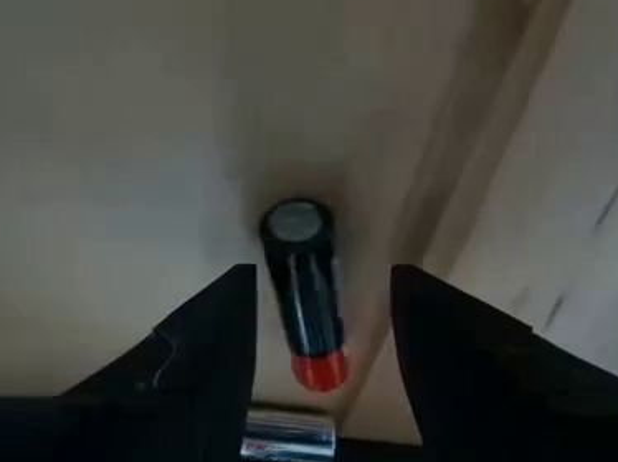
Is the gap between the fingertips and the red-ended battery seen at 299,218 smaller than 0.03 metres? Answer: yes
